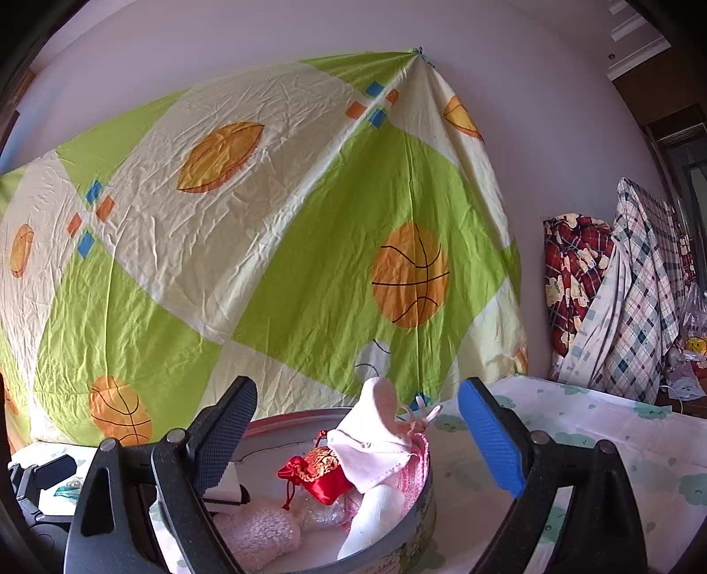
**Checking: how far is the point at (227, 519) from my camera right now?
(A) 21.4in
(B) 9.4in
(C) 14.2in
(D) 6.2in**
D

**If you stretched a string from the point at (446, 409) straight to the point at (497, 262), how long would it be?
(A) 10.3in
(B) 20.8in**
A

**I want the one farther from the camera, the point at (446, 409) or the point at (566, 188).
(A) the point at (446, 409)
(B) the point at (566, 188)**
B

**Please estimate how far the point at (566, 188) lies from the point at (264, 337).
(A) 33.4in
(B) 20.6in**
A

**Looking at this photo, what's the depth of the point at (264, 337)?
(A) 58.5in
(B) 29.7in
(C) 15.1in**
C

